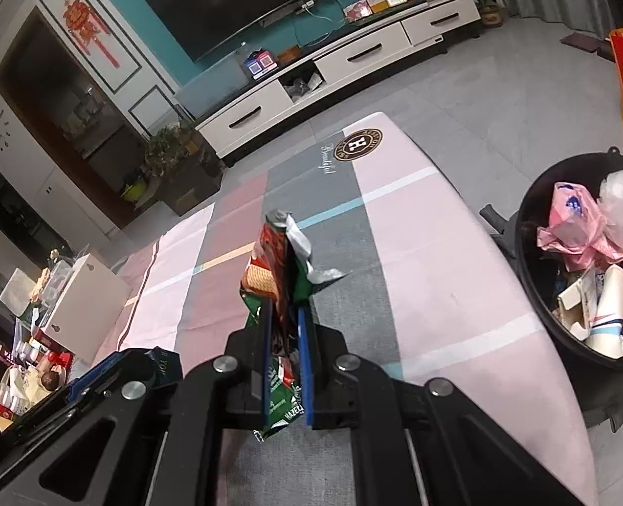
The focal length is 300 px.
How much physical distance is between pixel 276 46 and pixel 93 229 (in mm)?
2453

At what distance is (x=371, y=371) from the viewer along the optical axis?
7.9 centimetres

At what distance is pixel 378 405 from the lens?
67mm

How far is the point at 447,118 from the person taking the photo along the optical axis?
107.5cm

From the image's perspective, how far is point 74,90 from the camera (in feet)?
6.285

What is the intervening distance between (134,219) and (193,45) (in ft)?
5.779

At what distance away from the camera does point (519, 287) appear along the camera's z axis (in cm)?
19.3

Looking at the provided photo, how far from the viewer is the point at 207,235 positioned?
50.2cm

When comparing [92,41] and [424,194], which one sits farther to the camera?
[92,41]

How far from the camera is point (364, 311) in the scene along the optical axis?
0.259 meters

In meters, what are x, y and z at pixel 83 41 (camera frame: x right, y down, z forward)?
(-1.637, -1.515, 1.287)

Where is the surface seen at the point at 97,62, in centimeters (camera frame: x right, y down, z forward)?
(-154.3, -136.6, 144.3)

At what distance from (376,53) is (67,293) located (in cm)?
185.5

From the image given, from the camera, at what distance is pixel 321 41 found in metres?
1.508

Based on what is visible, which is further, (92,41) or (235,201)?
(92,41)

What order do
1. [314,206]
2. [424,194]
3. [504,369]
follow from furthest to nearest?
1. [314,206]
2. [424,194]
3. [504,369]

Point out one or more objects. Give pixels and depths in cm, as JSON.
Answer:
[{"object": "flat green hazelnut wafer bag", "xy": [278, 273], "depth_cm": 11.9}]

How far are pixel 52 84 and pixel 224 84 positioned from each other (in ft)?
6.695
